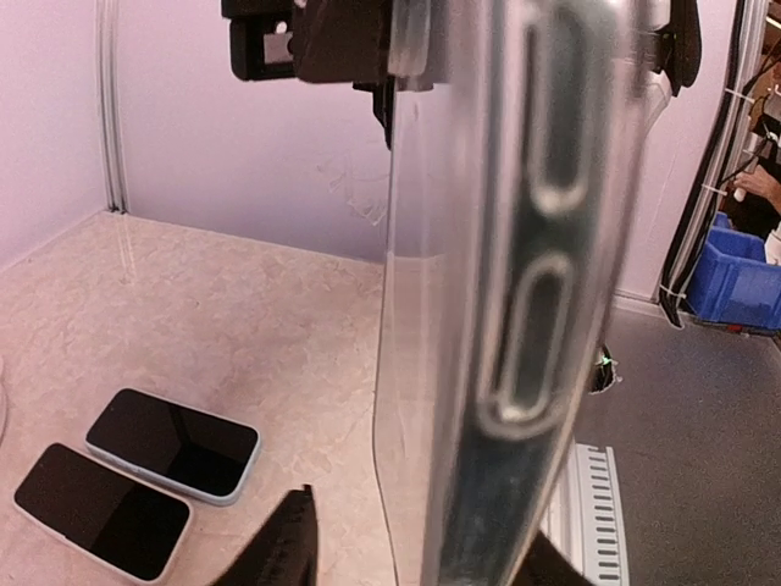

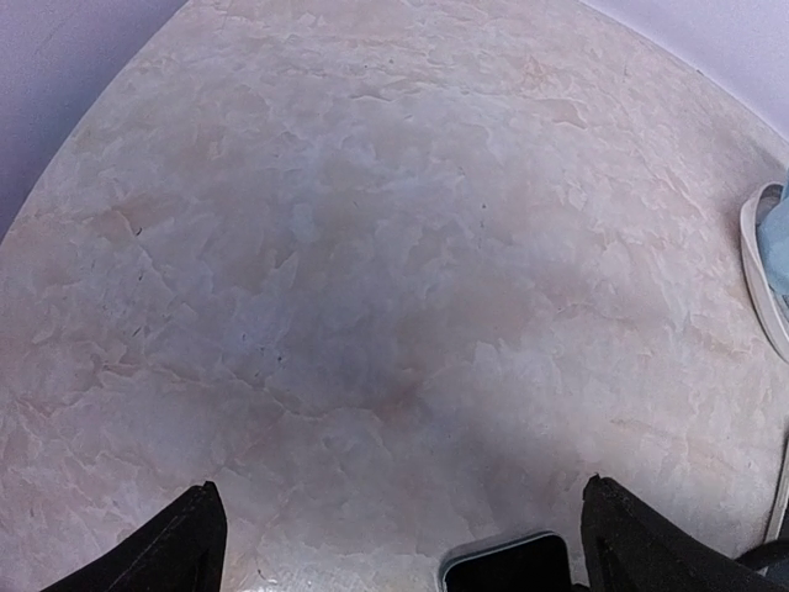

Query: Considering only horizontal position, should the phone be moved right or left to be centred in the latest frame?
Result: left
